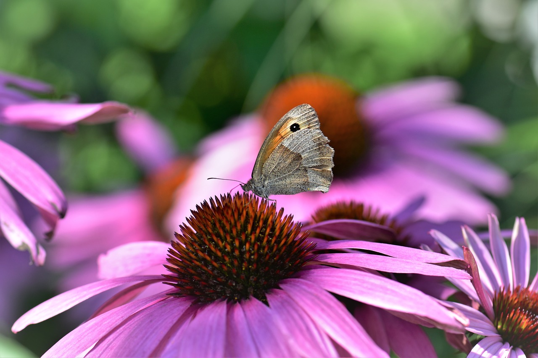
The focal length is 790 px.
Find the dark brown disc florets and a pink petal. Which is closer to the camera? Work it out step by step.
Dark brown disc florets: at (235, 250), depth ≈ 19.8 cm
Pink petal: at (383, 296), depth ≈ 17.1 cm
Compare the depths: 17.1 < 19.8
Closer: pink petal
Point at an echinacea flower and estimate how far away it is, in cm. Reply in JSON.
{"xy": [244, 290], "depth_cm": 19.2}
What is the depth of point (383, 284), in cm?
17.5
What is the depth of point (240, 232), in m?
0.201
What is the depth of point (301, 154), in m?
0.231
